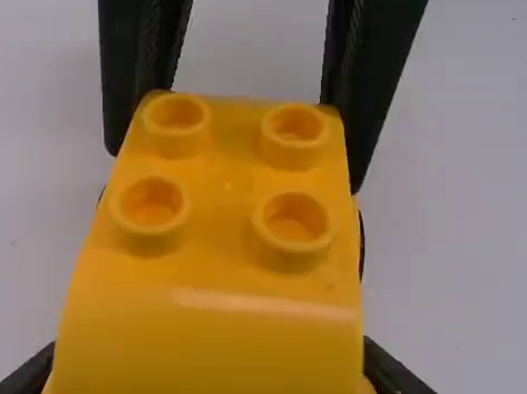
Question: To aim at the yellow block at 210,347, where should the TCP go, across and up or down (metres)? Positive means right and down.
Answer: (0.000, -0.035)

